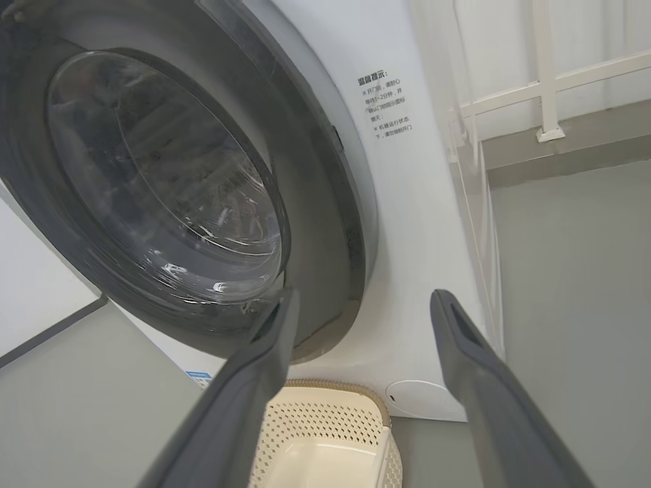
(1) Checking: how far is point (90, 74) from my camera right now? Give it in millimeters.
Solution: 318 millimeters
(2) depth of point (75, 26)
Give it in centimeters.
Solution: 26.6 centimeters
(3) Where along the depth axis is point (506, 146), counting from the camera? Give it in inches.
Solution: 36.4 inches
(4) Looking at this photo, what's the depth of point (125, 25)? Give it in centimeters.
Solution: 24.4 centimeters
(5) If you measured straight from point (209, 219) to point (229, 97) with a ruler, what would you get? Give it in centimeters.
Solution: 21.6 centimeters
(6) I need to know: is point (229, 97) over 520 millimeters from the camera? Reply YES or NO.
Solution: NO
